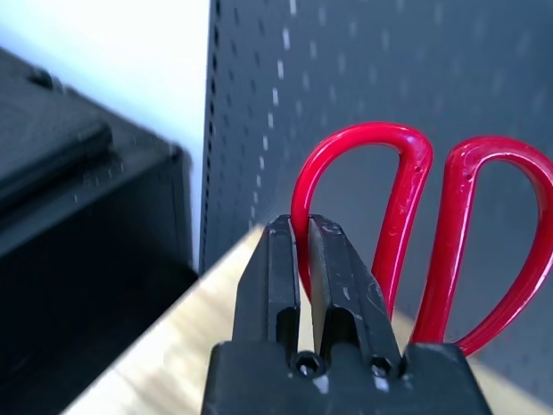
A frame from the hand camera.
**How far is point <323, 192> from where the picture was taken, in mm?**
325 millimetres

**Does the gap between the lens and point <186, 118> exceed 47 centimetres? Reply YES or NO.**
YES

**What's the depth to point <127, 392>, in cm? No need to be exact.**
27 centimetres

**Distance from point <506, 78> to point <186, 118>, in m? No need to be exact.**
0.49 metres

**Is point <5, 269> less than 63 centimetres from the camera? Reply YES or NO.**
YES

